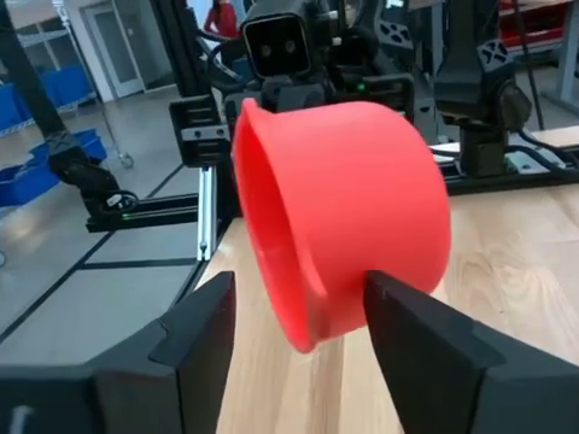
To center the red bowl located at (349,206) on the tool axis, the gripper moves 1.5 cm right and 2.0 cm up.
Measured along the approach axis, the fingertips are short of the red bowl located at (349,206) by 1.0 cm.
